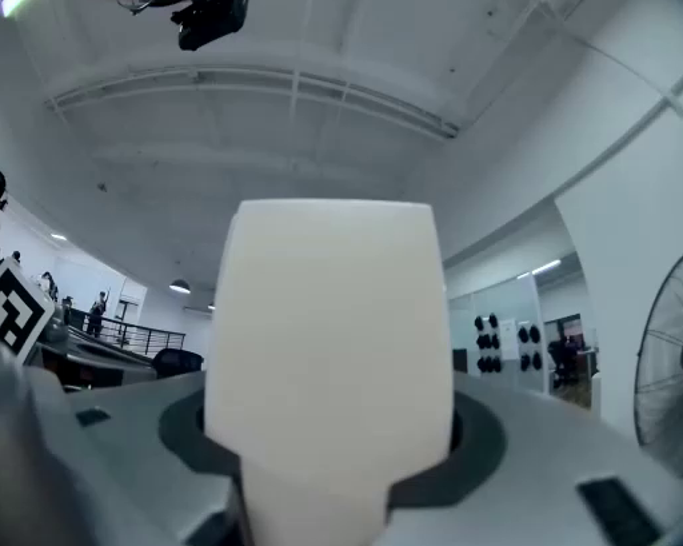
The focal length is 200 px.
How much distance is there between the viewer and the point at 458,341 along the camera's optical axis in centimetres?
389.8

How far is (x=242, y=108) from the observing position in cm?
178.0

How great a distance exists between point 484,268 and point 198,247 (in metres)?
6.899

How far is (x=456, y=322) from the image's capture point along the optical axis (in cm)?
401.2

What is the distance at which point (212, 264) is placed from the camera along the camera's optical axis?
18.609ft

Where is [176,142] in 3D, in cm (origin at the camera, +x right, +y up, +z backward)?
(-241.3, 189.0, -206.9)

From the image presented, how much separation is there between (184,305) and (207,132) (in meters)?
7.155

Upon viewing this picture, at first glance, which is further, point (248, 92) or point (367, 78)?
point (248, 92)

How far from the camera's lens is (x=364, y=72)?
1.290 metres

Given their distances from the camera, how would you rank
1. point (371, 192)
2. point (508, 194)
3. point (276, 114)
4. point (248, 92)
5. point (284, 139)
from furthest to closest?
point (371, 192) → point (284, 139) → point (276, 114) → point (248, 92) → point (508, 194)

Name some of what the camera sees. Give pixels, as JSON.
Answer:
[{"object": "folder", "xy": [330, 354]}]

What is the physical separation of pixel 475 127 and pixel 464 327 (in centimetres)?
360.6

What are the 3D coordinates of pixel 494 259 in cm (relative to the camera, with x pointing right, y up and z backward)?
(276.4, 20.3, -317.4)

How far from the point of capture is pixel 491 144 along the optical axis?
1.399 meters

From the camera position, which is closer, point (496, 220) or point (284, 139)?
point (496, 220)

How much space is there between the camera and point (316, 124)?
6.737 ft

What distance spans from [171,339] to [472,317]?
9568 millimetres

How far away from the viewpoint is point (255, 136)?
218.6 cm
